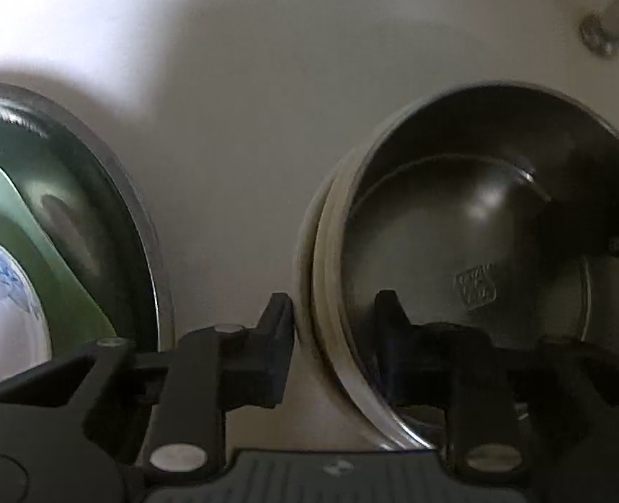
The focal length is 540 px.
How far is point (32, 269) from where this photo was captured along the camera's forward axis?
0.678 feet

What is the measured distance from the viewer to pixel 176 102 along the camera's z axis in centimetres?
24.5

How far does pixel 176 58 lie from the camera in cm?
24.9

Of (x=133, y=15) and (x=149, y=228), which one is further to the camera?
(x=133, y=15)

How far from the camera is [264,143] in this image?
245mm

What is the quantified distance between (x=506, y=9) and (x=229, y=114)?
17.1 cm

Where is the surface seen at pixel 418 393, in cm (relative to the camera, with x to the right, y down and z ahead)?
(2.1, 2.8, 10.0)

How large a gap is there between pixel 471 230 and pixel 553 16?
18.5 cm

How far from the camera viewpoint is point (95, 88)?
24.2 centimetres

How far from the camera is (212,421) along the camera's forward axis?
0.242ft

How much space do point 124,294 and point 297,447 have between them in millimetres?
96

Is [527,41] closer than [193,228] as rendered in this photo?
No

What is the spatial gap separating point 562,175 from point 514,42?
13.9 cm

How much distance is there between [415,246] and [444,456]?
115mm

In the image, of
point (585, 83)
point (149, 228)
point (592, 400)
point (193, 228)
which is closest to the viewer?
point (592, 400)

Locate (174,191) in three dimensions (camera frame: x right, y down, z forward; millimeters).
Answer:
(-61, -26, 237)

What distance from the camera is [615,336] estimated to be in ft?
0.517

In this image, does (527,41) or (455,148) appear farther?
(527,41)

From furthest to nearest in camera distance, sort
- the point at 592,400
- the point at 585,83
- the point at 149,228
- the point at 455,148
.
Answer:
1. the point at 585,83
2. the point at 149,228
3. the point at 455,148
4. the point at 592,400

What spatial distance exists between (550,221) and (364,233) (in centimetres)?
6.6

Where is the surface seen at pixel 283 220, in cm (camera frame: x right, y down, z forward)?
(-1.2, -1.4, 23.9)

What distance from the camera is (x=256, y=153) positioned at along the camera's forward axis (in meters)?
0.243

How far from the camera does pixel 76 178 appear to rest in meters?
0.205
